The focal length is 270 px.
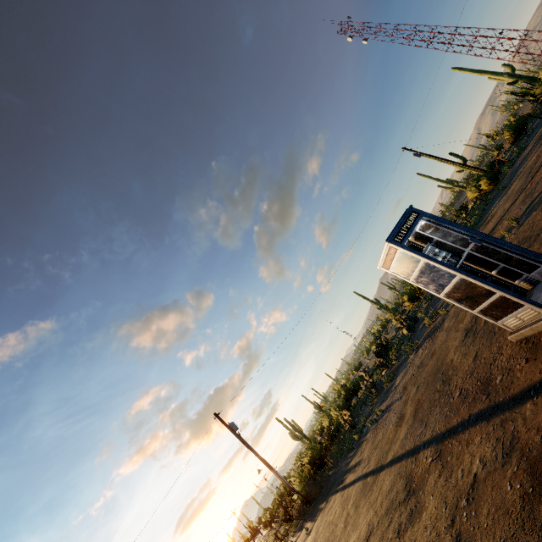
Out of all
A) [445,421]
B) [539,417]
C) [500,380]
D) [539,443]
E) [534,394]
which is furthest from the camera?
[445,421]

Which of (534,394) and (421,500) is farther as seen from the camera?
(421,500)

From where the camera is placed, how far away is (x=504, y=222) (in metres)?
11.6

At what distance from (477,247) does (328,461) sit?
15.8 metres

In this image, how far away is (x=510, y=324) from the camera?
15.6 feet

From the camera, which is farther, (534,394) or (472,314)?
(472,314)

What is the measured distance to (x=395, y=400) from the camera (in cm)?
1141

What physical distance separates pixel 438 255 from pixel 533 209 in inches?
238

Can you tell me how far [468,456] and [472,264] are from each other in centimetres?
344

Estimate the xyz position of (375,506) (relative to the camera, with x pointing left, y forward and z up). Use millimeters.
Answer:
(-2528, 6551, -5701)

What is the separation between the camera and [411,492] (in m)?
5.34

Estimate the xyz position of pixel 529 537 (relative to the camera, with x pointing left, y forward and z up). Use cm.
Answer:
(-246, 258, -254)

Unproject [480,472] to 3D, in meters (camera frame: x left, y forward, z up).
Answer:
(-2.90, 3.74, -2.79)

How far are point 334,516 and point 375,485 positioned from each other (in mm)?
3502

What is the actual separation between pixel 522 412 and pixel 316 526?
1165 cm

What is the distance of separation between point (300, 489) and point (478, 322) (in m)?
16.0

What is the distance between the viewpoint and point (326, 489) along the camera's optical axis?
14.4m

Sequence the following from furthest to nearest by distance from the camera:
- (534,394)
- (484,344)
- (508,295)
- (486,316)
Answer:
(484,344), (486,316), (508,295), (534,394)

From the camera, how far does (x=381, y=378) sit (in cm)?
2014

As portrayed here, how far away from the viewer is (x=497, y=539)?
9.49ft

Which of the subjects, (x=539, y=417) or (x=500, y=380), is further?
(x=500, y=380)

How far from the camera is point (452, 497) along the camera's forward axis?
4.00 meters

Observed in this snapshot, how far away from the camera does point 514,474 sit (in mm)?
3188
